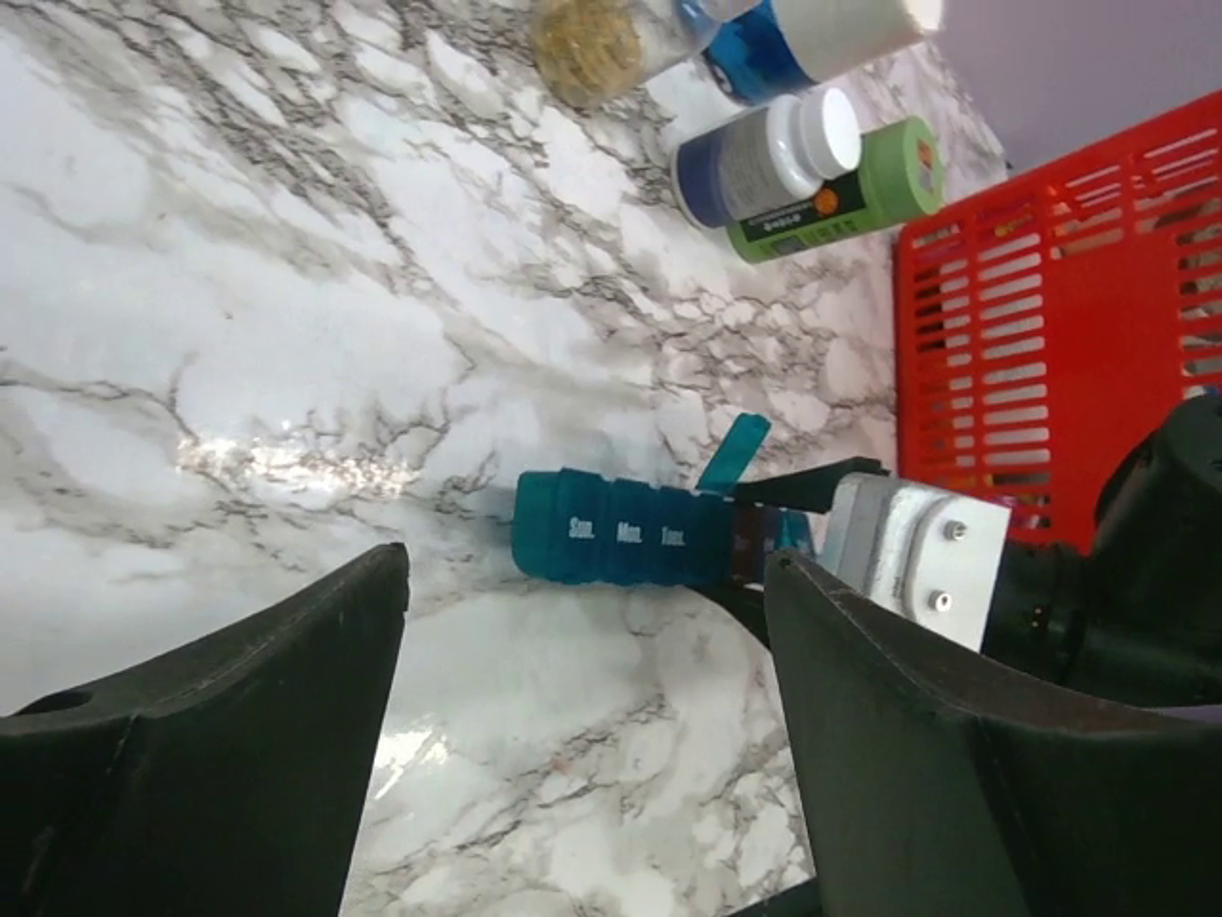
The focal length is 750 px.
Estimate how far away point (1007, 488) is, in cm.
51.9
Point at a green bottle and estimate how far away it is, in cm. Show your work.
Location: (892, 190)
Opposite edges: (729, 229), (941, 159)
Size in the image = sqrt((941 - 729)^2 + (229 - 159)^2) = 223 px
True size ≈ 11.5 cm
Depth = focal length * true size / size in the image = 750 * 11.5 / 223 = 38.7 cm
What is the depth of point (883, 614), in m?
0.104
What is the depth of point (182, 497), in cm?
21.7
